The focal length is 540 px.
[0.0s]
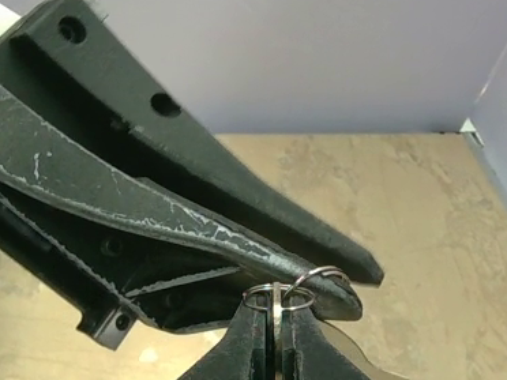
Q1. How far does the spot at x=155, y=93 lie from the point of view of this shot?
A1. ~17 cm

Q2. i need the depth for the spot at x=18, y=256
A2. ~17 cm

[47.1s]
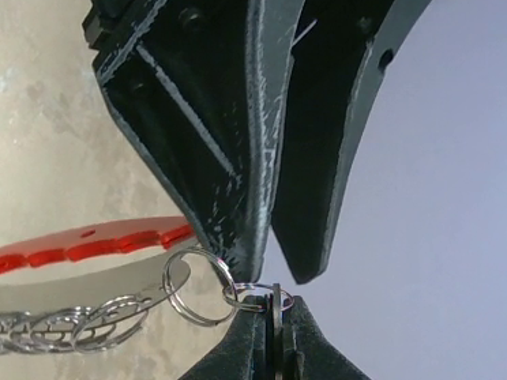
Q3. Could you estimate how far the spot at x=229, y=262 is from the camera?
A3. ~16 cm

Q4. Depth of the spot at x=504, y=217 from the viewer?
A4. ~70 cm

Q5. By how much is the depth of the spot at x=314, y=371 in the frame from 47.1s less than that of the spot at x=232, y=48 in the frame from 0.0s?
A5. 67 cm

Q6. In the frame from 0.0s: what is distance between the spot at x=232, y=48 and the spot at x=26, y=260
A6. ~62 cm

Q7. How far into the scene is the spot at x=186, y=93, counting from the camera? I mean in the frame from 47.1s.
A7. ~17 cm

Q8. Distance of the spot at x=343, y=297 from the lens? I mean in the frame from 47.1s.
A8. ~79 cm

